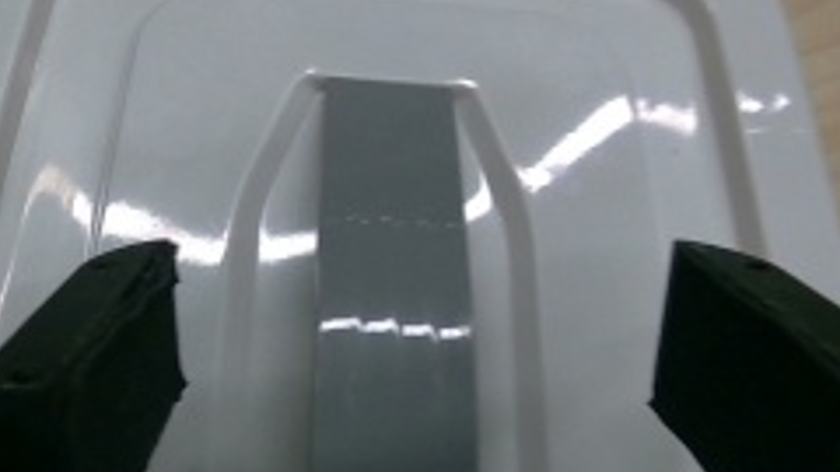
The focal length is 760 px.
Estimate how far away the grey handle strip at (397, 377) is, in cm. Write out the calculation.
True size ≈ 2.5 cm
Edge pixels: (316, 377), (474, 377)
Size in the image = 474 − 316 = 158 px
Distance from the camera = focal length × true size ÷ size in the image = 760 × 2.5 ÷ 158 = 12.0 cm
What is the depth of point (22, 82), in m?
0.146
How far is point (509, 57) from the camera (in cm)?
15.8
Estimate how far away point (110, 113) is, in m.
0.147
